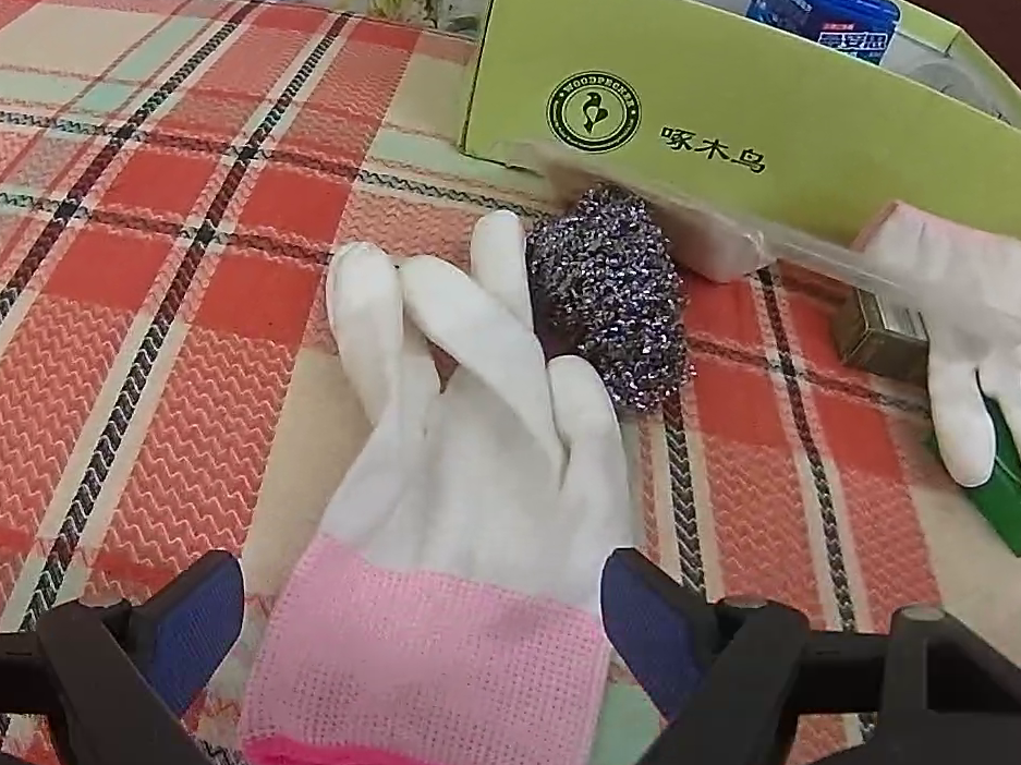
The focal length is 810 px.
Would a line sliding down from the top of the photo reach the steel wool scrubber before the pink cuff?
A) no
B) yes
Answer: B) yes
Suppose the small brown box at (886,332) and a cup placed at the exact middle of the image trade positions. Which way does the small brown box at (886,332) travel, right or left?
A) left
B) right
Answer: A) left
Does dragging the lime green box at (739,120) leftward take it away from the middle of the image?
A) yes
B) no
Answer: B) no
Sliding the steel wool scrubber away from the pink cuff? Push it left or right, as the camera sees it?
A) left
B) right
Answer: B) right
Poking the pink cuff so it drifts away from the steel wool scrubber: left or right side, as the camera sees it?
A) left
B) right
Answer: B) right
